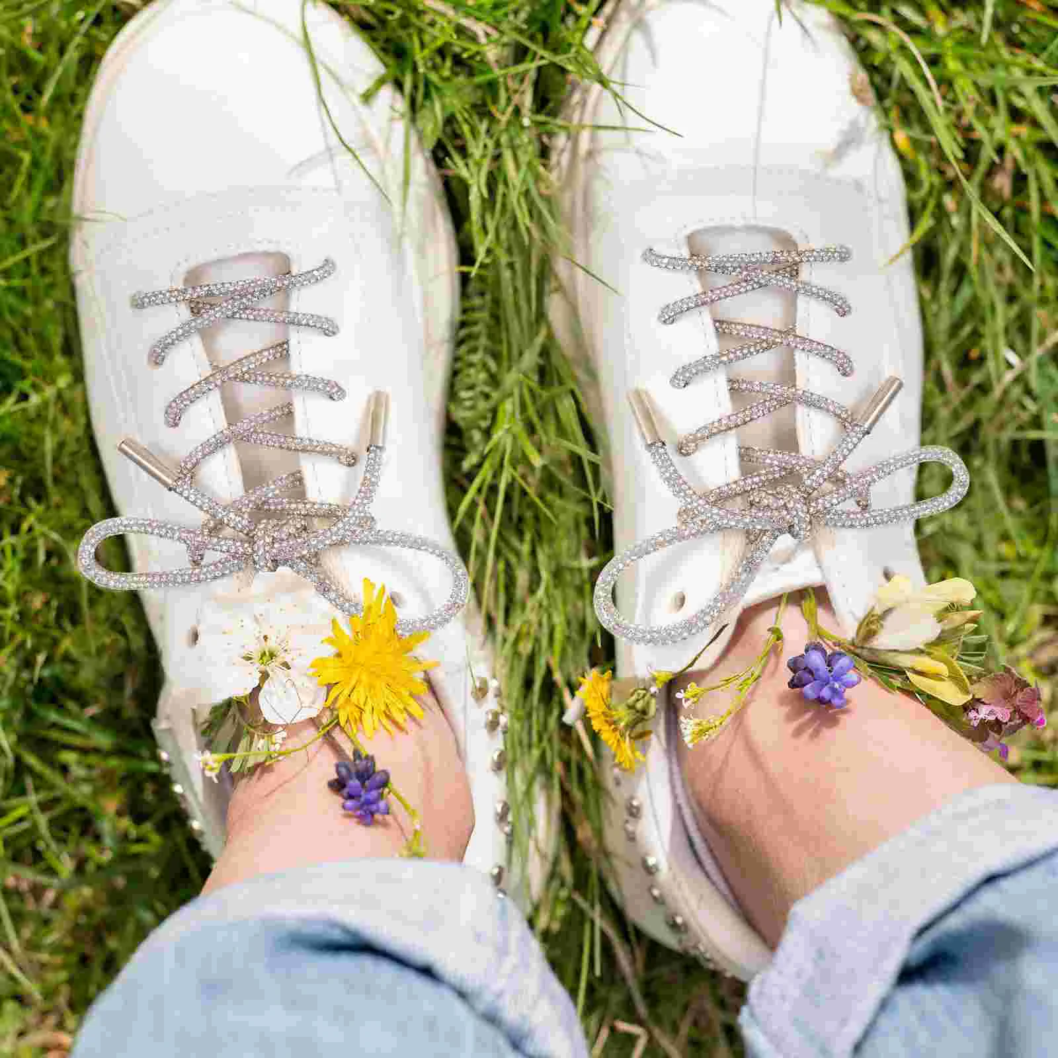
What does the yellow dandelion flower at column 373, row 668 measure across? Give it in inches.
Probably around 1.5 in.
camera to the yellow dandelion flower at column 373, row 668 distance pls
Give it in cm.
Approximately 43.7 cm.
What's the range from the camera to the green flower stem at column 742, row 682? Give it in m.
The green flower stem at column 742, row 682 sits about 0.433 m away.
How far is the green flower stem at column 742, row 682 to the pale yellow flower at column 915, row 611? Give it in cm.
The distance is about 4.6 cm.
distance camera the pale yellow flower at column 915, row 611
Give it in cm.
42.7 cm or so.
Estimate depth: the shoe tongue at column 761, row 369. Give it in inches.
It's roughly 19.2 in from the lens.
